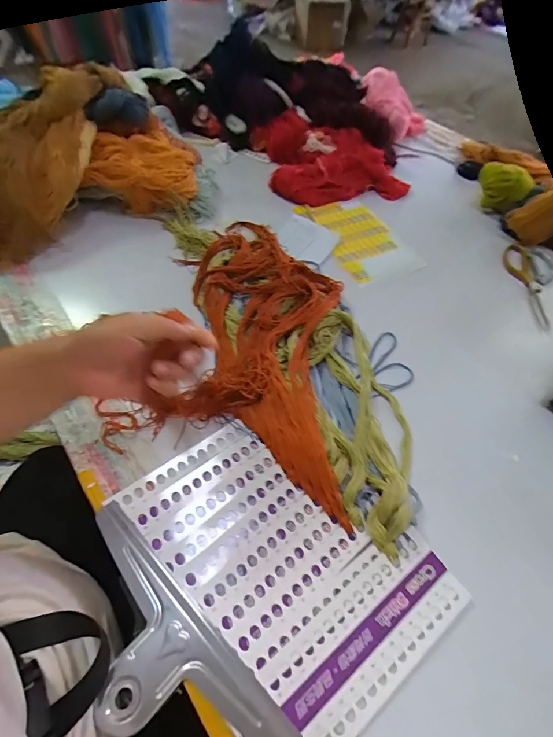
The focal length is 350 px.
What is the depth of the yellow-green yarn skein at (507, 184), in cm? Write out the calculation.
Edges: (479, 185), (535, 185)
Real size ~ 12.1 cm
Size in pixels = 535 - 479 = 56 px
Distance = focal length * real size / size in pixels = 350 * 12.1 / 56 = 75.6 cm
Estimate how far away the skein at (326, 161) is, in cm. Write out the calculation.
Edges: (250, 143), (408, 193)
Real size ~ 38.7 cm
Size in pixels = sqrt((408 - 250)**2 + (193 - 143)**2) = 166 px
Distance = focal length * real size / size in pixels = 350 * 38.7 / 166 = 81.6 cm
